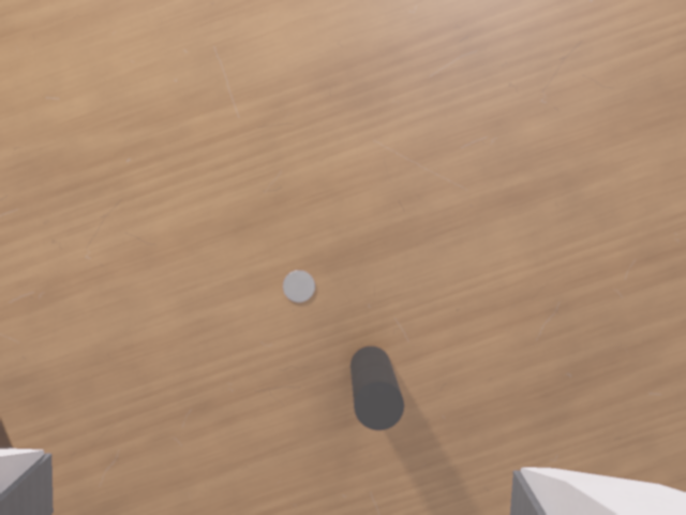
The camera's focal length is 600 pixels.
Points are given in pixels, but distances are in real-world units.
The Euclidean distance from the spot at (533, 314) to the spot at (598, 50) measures 6.2 in.
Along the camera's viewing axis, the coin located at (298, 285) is 13.9 in out.
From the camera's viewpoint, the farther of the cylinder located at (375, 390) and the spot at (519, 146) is the spot at (519, 146).
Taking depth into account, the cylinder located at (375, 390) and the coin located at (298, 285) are 3.5 in apart.
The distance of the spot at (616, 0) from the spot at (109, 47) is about 11.4 in.
